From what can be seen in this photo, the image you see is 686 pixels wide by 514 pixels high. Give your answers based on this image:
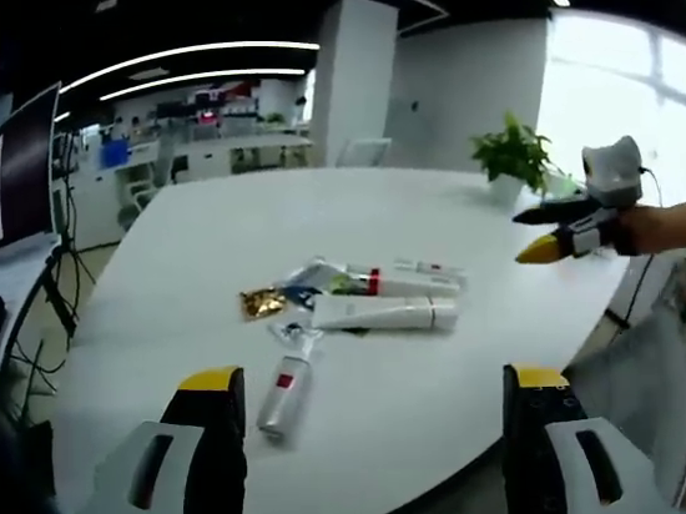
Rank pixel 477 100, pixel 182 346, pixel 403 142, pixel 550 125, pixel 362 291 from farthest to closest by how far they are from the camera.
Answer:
pixel 403 142 → pixel 477 100 → pixel 550 125 → pixel 362 291 → pixel 182 346

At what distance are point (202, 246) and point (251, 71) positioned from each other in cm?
568.2

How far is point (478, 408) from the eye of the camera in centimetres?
22.0

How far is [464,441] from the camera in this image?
19.0 centimetres

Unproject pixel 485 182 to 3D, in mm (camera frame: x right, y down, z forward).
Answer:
(821, -435, 1330)

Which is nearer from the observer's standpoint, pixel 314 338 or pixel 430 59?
pixel 314 338

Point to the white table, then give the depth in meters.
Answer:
(440, 374), 0.265 meters

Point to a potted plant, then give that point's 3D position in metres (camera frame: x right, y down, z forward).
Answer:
[513, 155], at (0.665, -0.408, 0.833)

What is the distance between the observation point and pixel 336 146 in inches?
107.36

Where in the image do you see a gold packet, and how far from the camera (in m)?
(262, 305), 0.356 m

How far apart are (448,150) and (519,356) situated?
2912 millimetres

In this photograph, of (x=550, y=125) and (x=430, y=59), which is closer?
(x=550, y=125)

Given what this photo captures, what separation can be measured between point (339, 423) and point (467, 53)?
3278 mm

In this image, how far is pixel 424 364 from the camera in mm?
279

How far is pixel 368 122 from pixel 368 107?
18.0cm

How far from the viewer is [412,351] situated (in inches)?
11.77

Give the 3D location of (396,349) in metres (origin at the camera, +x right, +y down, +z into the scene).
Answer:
(0.062, 0.112, 0.300)

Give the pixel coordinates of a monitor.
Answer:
[18,162]

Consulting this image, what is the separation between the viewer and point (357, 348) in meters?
0.30

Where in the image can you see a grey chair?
[640,387]

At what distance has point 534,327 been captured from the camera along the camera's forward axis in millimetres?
325

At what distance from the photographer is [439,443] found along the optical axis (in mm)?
191

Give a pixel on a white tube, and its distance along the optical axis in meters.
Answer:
(384, 312), 0.327 meters
